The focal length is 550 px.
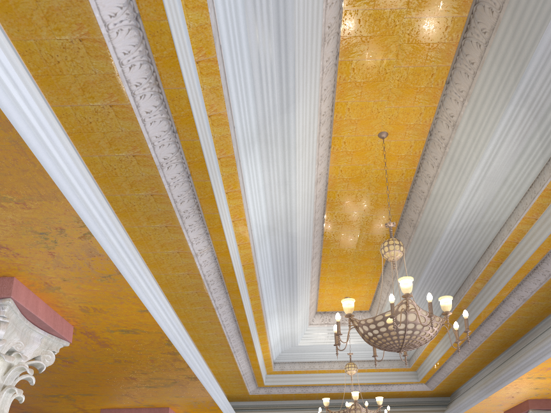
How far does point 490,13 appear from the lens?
13.2 ft

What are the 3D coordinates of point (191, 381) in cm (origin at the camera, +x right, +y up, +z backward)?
(-104, -212, -650)

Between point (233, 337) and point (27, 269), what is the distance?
3562 mm

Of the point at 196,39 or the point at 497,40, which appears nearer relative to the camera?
the point at 196,39

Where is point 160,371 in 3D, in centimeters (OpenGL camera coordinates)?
(-133, -186, -606)

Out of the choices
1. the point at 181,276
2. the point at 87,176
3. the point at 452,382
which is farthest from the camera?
the point at 452,382

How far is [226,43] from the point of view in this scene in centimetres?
359

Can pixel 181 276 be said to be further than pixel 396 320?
Yes

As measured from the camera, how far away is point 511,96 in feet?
13.7

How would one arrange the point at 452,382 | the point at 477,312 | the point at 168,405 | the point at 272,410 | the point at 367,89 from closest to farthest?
the point at 367,89 → the point at 477,312 → the point at 168,405 → the point at 452,382 → the point at 272,410

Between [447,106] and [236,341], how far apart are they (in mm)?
3906

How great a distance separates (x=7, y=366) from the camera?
3.99 metres

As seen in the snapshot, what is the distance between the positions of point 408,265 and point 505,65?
3322 mm

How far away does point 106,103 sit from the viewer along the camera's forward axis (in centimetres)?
326

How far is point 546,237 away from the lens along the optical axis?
4.79m

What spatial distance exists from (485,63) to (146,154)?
2510 mm

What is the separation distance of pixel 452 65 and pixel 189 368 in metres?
3.96

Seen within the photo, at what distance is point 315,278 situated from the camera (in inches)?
306

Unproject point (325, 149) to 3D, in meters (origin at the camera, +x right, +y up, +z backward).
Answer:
(0.47, 0.50, -5.34)

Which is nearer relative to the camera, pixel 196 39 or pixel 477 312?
pixel 196 39

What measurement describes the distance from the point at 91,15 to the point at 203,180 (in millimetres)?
1464

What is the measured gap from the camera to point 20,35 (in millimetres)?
2875

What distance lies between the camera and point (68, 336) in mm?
4609
